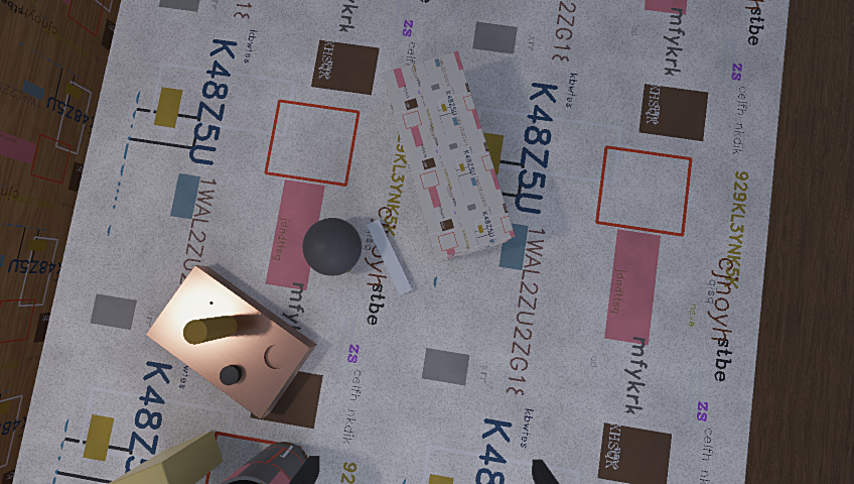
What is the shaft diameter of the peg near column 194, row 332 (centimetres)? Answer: 2.2
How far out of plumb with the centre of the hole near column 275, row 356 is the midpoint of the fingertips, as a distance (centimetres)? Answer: 16.5
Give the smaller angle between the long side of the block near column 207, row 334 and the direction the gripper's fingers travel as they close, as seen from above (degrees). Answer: 33
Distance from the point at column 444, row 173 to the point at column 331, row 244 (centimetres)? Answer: 12.8
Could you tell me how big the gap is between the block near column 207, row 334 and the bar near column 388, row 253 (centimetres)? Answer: 10.4
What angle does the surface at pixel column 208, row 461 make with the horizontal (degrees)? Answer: 90
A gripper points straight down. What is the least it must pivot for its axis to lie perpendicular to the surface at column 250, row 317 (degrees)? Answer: 0
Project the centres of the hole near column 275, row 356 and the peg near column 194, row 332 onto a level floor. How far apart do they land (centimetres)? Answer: 6.1
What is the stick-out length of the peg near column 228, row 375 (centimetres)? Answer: 0.8
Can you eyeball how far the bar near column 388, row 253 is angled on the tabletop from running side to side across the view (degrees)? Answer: 64
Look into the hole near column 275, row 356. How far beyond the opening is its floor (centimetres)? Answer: 0.4
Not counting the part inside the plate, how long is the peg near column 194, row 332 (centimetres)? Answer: 6.1
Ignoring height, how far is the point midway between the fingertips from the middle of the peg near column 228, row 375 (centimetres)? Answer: 21.1
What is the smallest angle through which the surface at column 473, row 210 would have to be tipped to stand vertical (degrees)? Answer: 90
